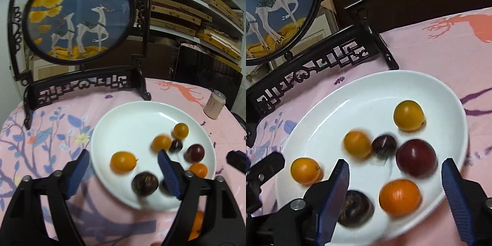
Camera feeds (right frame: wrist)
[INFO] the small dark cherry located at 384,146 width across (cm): 3.3
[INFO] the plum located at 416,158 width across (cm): 4.0
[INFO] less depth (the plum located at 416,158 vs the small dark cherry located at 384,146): plum
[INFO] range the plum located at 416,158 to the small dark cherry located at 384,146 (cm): 5.0
